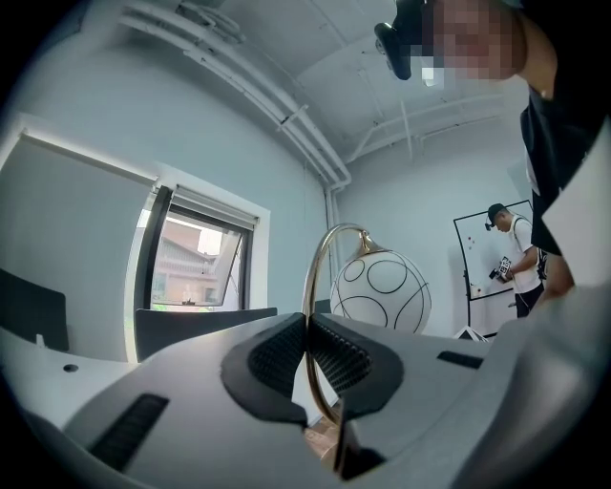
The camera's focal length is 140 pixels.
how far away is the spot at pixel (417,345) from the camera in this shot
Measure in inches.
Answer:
Depth: 2 inches.
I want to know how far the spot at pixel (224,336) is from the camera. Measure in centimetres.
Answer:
Somewhere near 7 centimetres.
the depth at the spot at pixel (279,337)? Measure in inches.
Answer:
Roughly 3 inches.
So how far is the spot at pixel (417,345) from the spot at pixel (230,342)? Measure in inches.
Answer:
About 4 inches, straight-line.
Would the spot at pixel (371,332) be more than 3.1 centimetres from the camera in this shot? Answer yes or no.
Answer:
yes
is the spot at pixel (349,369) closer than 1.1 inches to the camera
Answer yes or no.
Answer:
no
